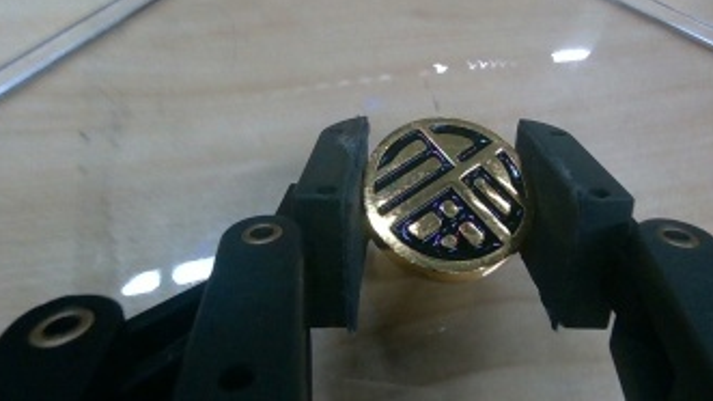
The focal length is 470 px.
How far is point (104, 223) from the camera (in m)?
0.115
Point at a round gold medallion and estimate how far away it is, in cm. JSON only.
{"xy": [446, 208], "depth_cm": 7.7}
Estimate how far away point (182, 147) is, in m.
0.128
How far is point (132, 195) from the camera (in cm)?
11.9
